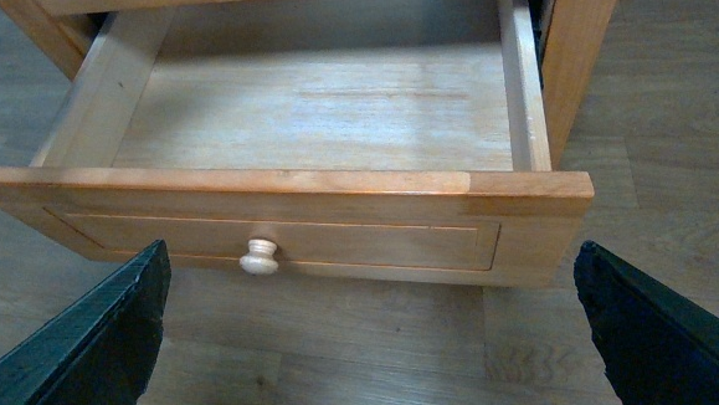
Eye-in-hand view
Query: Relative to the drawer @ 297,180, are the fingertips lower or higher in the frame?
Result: lower
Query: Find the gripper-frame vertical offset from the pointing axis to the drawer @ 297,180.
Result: down 3.0in
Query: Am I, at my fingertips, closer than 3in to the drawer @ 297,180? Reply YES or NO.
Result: NO
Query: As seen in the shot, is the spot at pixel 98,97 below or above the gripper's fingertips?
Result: above
